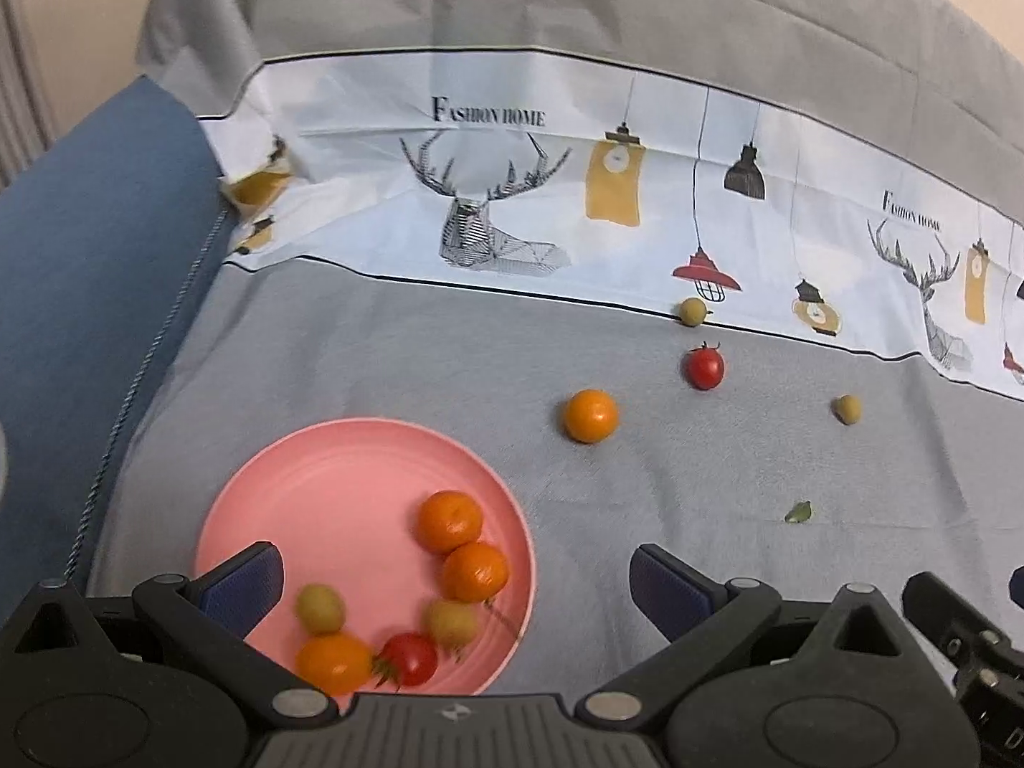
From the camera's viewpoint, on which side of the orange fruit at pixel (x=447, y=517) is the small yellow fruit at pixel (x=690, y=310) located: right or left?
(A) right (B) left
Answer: A
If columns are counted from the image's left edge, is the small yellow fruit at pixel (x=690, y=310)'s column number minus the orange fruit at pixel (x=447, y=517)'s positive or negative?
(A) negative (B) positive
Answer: B
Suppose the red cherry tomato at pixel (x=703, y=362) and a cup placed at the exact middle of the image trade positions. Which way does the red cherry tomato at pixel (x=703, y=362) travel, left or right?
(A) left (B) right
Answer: A
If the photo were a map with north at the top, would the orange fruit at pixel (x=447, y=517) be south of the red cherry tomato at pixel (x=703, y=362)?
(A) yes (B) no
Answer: A
